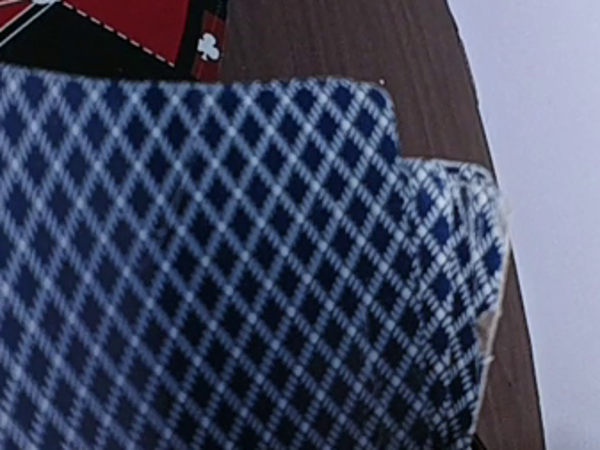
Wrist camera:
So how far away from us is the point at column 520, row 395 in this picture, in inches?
Roughly 19.3 in from the viewpoint.

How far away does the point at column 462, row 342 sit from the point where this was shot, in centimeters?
Somewhere near 7.0 cm.

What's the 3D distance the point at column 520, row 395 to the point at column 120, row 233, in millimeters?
About 506 mm, straight-line.

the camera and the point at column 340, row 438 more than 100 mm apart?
no

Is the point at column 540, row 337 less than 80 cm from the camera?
yes

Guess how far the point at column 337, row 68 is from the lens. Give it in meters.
Roughly 0.379 m.

